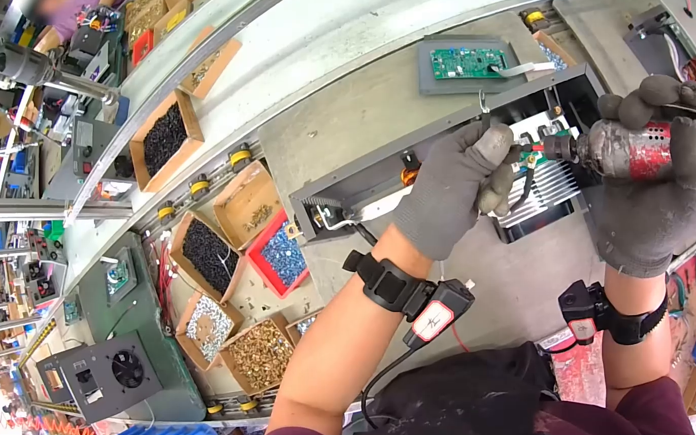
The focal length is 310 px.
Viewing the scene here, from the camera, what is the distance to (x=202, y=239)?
0.77 meters

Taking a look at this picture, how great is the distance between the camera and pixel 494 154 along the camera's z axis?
213 mm

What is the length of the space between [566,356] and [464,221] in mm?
464

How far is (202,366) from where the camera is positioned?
0.77 meters

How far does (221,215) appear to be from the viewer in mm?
747

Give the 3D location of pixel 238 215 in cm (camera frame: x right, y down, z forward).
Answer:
(-26.9, -0.7, 73.8)

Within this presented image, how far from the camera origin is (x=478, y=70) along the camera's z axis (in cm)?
46.7

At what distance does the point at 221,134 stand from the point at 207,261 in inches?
12.94

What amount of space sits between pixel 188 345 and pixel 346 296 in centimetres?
75.2

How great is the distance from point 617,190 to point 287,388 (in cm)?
32.6

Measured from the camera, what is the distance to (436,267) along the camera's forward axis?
1.689ft

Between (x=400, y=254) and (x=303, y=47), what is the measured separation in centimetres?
56.6

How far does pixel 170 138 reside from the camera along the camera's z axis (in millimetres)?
702

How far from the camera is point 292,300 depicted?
709mm

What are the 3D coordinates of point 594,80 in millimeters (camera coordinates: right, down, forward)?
(304, -179, 273)

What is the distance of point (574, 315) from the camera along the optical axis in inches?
8.01

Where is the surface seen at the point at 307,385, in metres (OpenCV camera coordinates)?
(-0.039, 0.153, 0.255)

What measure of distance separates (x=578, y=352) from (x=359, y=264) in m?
0.52
